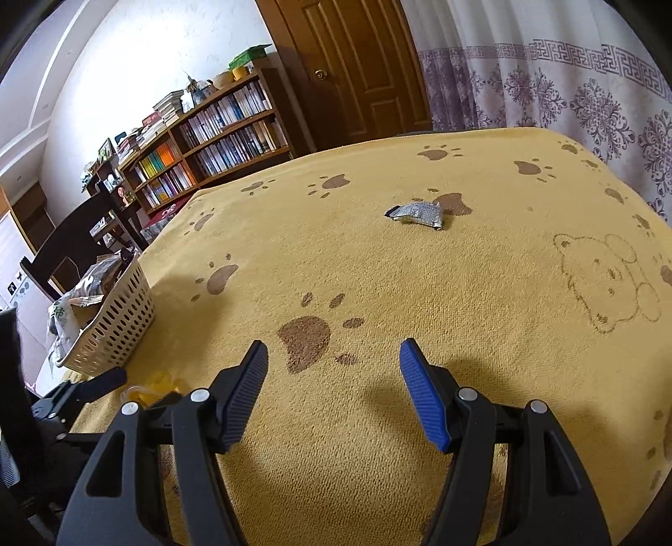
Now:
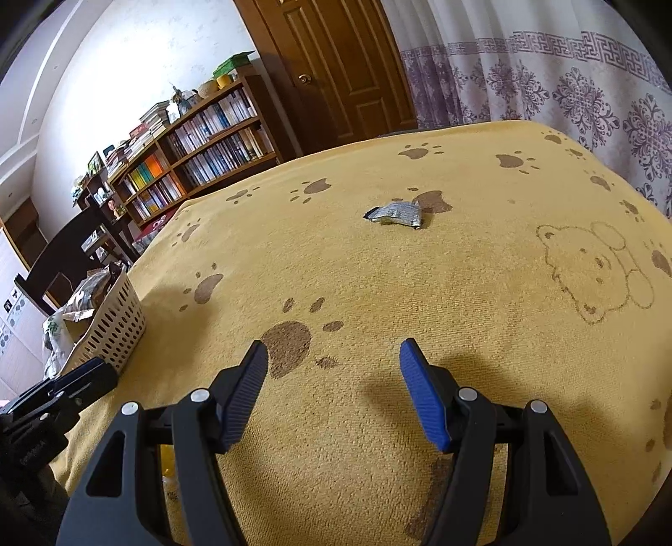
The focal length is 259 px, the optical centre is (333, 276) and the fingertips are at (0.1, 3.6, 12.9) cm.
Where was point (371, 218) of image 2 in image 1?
[393, 216]
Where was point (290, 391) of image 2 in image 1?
[307, 387]
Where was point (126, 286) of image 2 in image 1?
[137, 272]
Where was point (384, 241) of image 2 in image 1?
[404, 240]
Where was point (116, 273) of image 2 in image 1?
[128, 259]
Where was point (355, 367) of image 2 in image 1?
[375, 365]
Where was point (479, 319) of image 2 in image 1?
[498, 323]
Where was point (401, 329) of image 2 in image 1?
[422, 328]
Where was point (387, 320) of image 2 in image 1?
[408, 319]
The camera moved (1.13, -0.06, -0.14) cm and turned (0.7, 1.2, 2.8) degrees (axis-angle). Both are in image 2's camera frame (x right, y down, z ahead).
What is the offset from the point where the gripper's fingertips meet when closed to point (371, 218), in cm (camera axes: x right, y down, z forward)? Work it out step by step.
In image 1: (393, 216)
Lens distortion: too large to triangulate
Depth ≈ 22.6 cm
Right of the camera ≈ 3.4 cm
Down from the camera ≈ -5.3 cm
From the fingertips = (right, down, depth) − fingertips = (3.4, -5.3, 22.6) − (0.1, 3.6, 12.9) = (3.3, -8.9, 9.7) cm
Would closing now pinch that exact spot? no
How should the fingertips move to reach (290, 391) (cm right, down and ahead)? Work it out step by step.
In image 1: (307, 387)
Lens distortion: too large to triangulate
Depth ≈ 14.7 cm
Right of the camera ≈ -2.7 cm
Down from the camera ≈ 7.1 cm
From the fingertips = (right, down, depth) − fingertips = (-2.7, 7.1, 14.7) − (0.1, 3.6, 12.9) = (-2.8, 3.5, 1.8) cm
Would closing now pinch that exact spot? no
